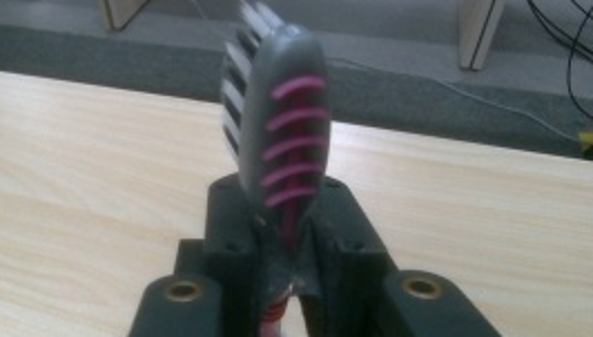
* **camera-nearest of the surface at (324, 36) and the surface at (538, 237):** the surface at (538, 237)
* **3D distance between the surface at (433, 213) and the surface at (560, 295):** 7.1 centimeters
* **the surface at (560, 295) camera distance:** 25.4 centimeters
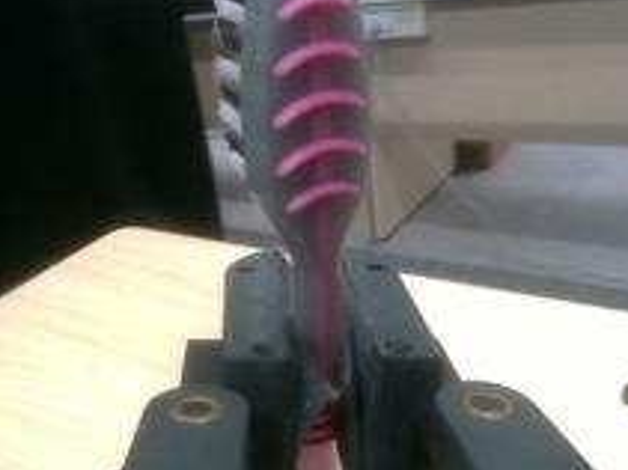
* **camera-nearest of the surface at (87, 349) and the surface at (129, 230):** the surface at (87, 349)
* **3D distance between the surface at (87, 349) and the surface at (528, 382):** 32.3 centimeters
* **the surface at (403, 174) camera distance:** 192.1 centimeters
